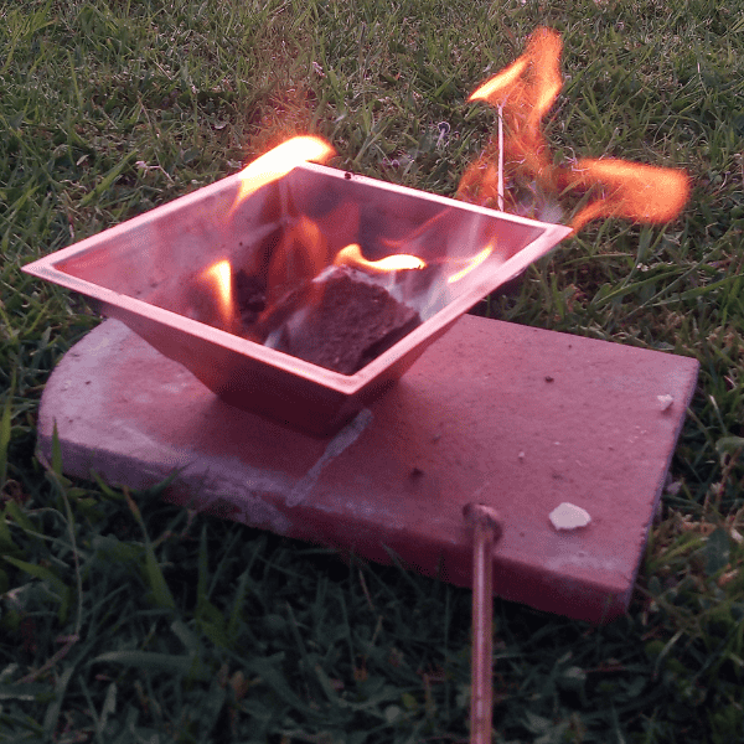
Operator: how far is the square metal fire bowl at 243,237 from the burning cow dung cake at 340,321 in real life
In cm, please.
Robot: ~6.4 cm
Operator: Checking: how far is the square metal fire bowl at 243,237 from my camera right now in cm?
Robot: ~47.5 cm
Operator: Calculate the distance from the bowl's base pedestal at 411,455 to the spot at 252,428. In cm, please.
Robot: ~6.0 cm
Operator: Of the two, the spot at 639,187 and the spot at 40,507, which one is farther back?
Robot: The spot at 639,187
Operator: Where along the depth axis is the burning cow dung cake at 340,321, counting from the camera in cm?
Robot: ~43.6 cm
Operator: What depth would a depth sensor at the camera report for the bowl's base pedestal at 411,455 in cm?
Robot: ~44.0 cm
